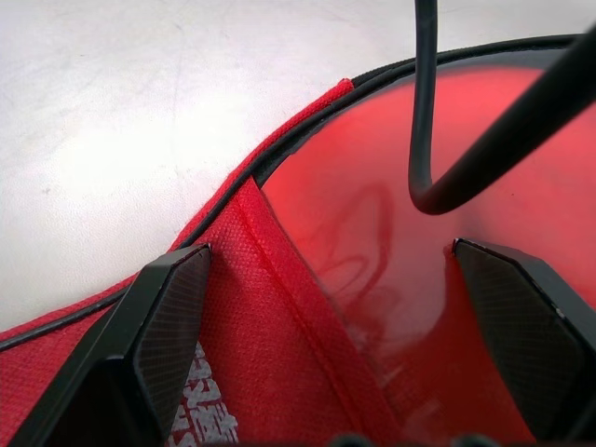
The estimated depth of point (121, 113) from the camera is 14.5 cm.
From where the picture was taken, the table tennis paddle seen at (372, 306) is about 9.6 cm away.
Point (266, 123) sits 13.8 cm from the camera.
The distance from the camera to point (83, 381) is 5.5 cm.
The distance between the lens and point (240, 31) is 16.0 cm.
